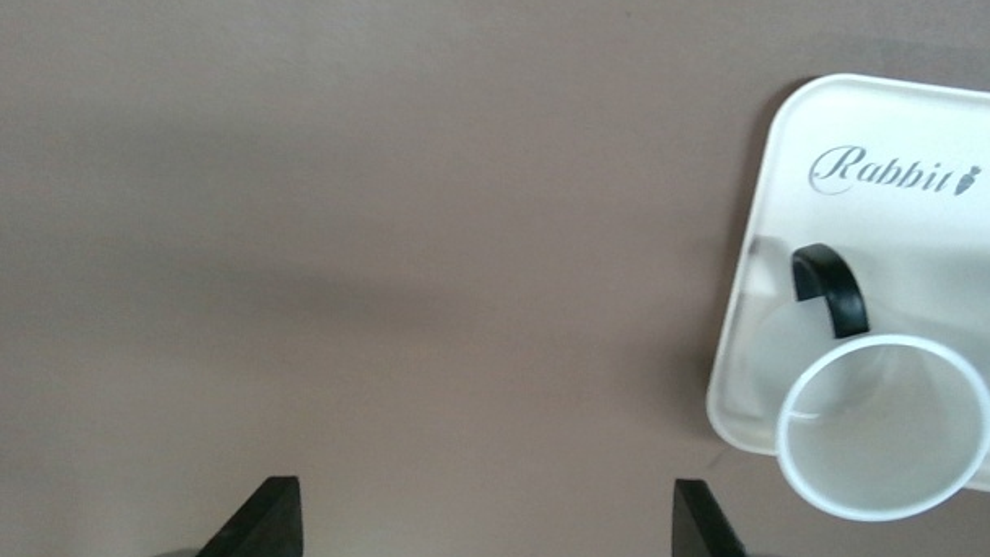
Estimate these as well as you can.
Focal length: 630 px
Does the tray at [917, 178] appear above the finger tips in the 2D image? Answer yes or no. yes
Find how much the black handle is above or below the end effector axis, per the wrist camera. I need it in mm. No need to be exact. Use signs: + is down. -50
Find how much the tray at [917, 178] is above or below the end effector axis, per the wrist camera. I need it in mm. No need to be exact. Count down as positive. -98
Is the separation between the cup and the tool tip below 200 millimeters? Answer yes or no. no
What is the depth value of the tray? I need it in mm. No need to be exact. 338
